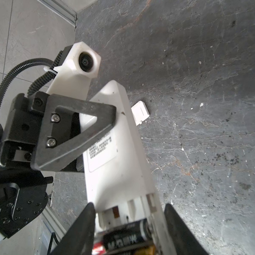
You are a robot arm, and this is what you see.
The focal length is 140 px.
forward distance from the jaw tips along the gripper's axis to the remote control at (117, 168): 1 centimeter
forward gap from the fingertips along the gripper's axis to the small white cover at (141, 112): 23 centimeters
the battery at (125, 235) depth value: 8 centimeters
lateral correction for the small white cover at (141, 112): right
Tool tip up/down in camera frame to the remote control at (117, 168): up
